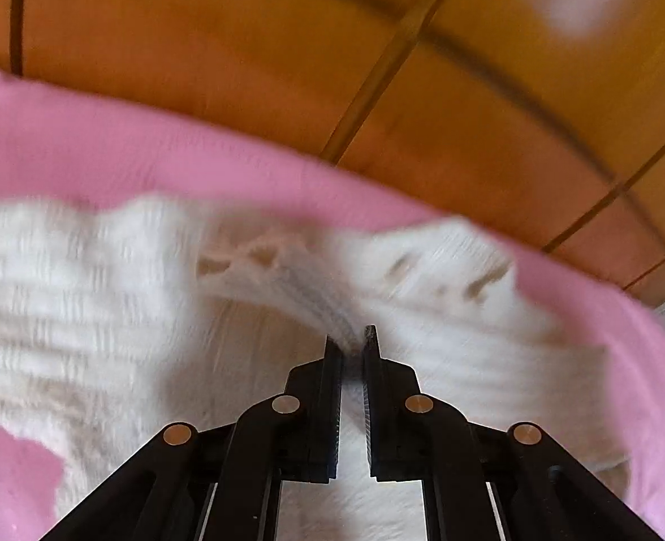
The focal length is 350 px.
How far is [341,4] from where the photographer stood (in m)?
0.211

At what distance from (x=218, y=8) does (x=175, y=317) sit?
0.763ft

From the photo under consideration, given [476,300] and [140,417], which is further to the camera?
[476,300]

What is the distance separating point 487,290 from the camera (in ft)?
0.937

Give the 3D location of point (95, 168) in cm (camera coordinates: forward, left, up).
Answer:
(20.6, 17.6, 7.1)

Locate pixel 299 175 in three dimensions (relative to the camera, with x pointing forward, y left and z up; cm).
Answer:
(30.8, 3.1, 8.6)

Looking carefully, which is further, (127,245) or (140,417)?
(127,245)

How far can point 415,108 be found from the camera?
292 mm

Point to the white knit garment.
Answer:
[41, 280]

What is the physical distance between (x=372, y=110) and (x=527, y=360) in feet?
0.873

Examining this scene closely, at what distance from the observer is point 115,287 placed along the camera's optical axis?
0.165 m

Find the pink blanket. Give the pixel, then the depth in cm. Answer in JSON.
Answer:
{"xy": [69, 139], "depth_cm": 20.7}

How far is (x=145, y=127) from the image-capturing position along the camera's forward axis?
0.253 metres

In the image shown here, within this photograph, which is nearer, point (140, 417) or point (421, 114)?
point (140, 417)

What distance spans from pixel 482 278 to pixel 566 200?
230 millimetres

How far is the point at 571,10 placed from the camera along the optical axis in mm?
185

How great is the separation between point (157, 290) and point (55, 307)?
0.207ft

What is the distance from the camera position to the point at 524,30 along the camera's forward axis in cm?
21.3

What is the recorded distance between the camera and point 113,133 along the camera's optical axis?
0.233 meters
